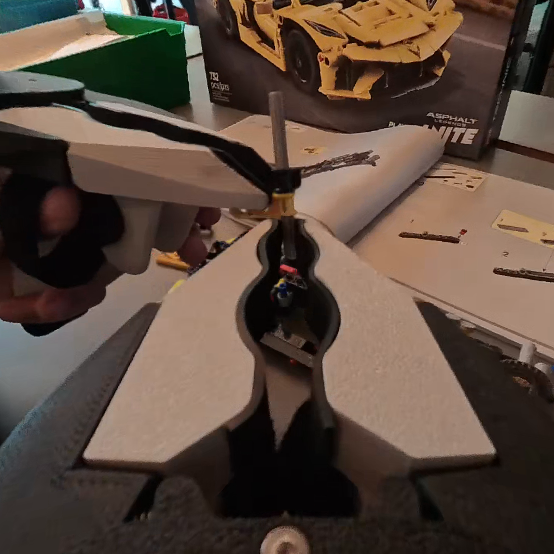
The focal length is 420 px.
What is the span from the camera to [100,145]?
134 mm

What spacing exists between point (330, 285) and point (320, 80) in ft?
1.436

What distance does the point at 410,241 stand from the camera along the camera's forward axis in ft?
1.065

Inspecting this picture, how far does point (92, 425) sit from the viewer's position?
71mm

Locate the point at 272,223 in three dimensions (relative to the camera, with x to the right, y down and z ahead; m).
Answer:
(-0.001, -0.017, 0.127)

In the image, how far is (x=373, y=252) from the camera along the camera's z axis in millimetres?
319

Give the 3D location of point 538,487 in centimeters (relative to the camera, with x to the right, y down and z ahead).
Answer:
(3.8, 3.0, 5.9)

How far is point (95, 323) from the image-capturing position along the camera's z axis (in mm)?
295

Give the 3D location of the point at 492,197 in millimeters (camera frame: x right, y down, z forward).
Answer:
(190, -71, 358)

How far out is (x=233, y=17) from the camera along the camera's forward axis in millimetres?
497

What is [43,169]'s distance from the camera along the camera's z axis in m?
0.138

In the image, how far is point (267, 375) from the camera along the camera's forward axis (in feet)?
0.819

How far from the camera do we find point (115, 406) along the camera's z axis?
7.4 centimetres
